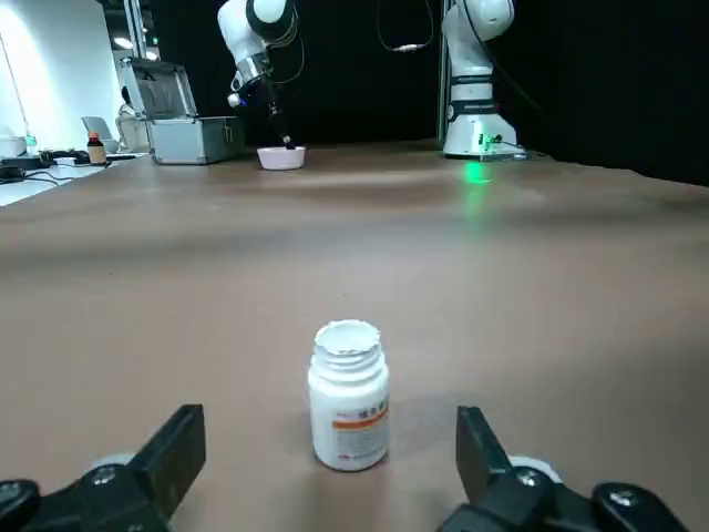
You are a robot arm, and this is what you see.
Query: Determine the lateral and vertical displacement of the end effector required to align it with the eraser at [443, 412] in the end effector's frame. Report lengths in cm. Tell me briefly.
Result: I don't see an eraser.
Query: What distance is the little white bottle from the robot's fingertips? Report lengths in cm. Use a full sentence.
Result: The gap from the gripper tips to the little white bottle is around 1.1cm.
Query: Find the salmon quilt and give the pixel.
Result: I don't see a salmon quilt.
